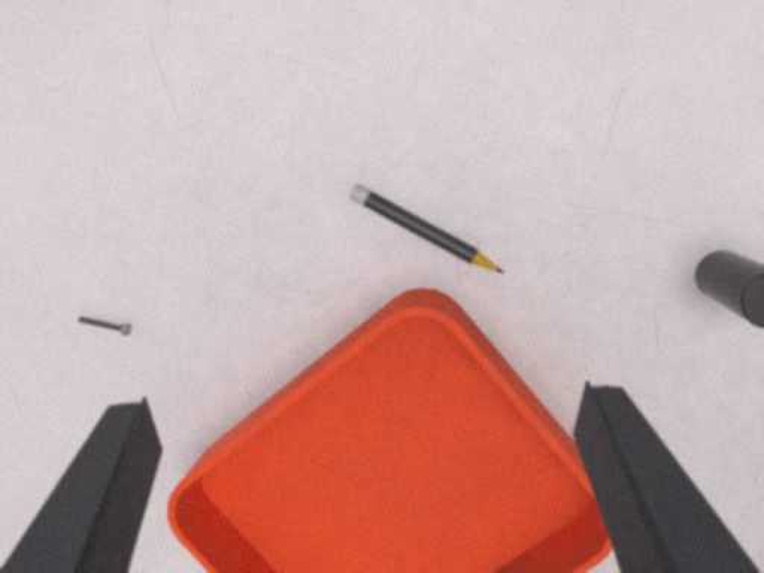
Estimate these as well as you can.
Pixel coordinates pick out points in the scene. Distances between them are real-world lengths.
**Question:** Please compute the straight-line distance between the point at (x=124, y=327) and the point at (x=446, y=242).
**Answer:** ~19.5 cm

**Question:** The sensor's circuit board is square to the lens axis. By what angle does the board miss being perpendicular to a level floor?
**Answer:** ~76 deg

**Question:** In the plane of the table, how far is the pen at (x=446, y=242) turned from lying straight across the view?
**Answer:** ~28 deg

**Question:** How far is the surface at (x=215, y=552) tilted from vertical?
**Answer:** ~0 deg

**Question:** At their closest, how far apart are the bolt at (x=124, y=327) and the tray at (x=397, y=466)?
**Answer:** ~8.2 cm

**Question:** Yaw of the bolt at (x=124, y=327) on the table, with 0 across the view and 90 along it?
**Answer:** ~11 deg

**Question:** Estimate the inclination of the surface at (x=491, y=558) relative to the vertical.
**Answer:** ~90 deg

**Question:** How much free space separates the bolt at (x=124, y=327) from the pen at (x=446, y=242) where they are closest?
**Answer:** ~15.2 cm

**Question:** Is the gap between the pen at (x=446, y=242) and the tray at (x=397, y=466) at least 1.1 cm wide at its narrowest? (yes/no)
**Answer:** Yes

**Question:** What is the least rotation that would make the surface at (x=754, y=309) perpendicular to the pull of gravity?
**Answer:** ~1 deg

